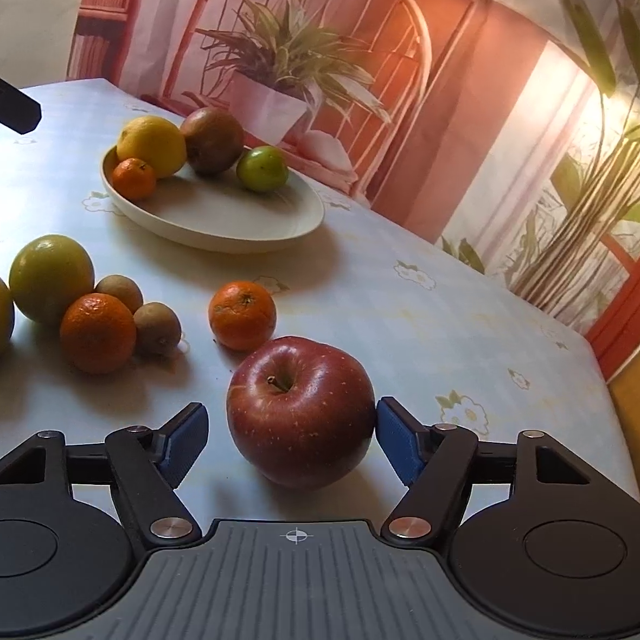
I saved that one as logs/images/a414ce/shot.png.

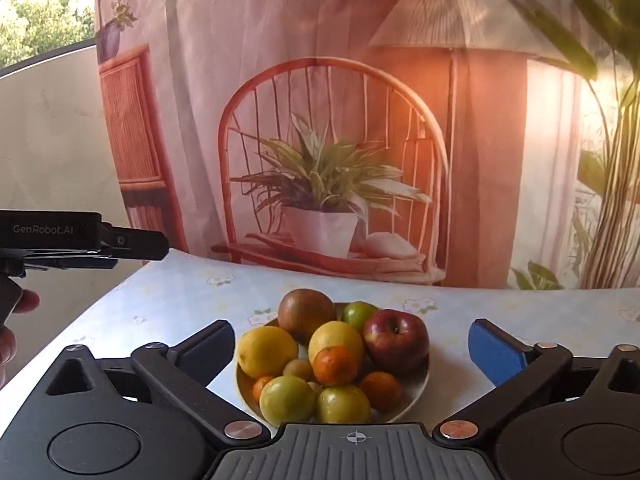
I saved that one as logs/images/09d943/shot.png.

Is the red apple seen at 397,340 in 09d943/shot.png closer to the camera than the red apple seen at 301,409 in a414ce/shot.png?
no
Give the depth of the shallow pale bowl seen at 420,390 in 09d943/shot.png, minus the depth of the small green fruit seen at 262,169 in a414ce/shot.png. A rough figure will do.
-53 millimetres
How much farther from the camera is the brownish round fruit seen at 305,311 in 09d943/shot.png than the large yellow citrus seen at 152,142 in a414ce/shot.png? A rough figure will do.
78 millimetres
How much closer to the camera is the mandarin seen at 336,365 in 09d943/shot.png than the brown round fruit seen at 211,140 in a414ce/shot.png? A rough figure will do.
46 millimetres
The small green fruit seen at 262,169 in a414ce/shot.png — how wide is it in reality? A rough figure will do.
47 millimetres
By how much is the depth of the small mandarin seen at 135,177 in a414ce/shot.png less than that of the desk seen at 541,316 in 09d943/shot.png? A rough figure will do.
138 millimetres
